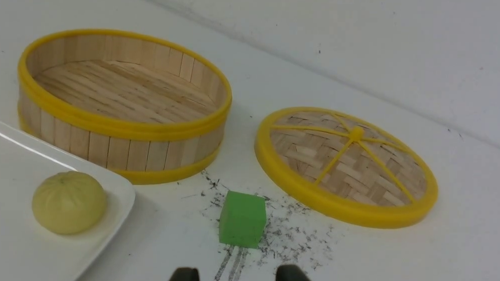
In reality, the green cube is 42 millimeters wide.
